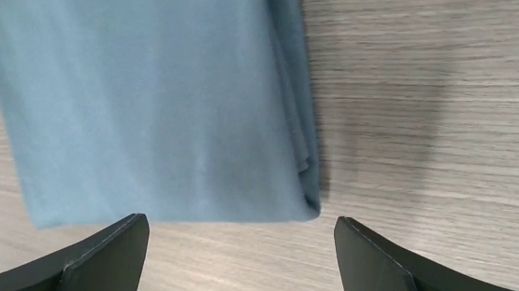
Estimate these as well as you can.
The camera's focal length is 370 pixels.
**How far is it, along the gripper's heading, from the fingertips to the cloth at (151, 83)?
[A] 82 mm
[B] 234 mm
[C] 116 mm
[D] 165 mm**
[C]

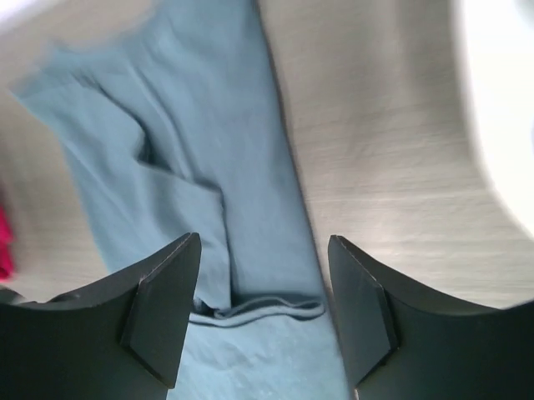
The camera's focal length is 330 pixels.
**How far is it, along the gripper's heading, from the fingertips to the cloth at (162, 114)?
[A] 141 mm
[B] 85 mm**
[A]

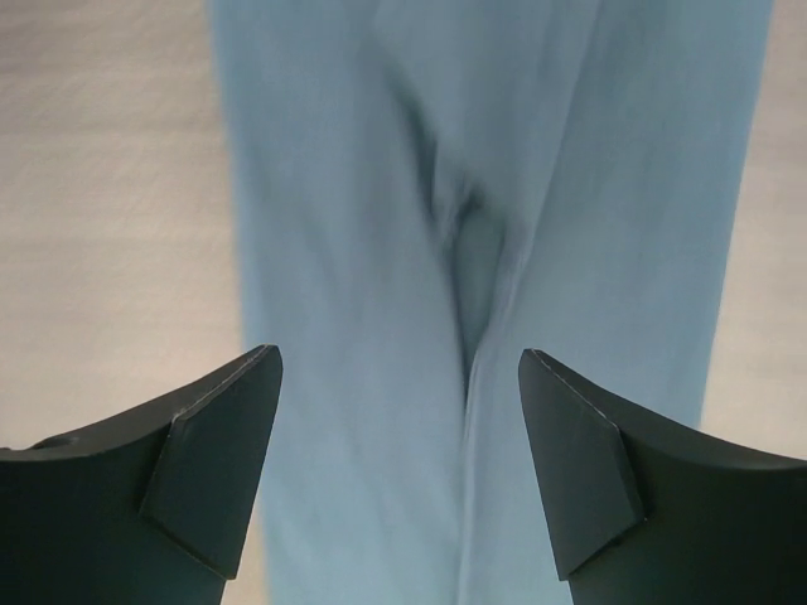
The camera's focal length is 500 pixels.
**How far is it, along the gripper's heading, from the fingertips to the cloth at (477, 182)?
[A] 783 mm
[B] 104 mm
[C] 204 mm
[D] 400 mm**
[B]

